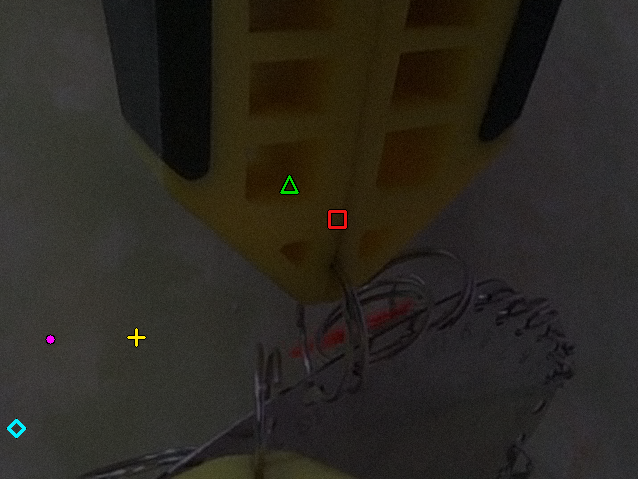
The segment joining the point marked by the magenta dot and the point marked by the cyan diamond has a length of 2.4 centimetres.
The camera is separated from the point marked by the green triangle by 9.5 centimetres.
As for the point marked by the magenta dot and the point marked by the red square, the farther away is the point marked by the magenta dot.
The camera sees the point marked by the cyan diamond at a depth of 16.7 centimetres.
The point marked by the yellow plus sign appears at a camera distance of 18.7 centimetres.
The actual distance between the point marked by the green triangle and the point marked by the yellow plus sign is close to 10.9 centimetres.
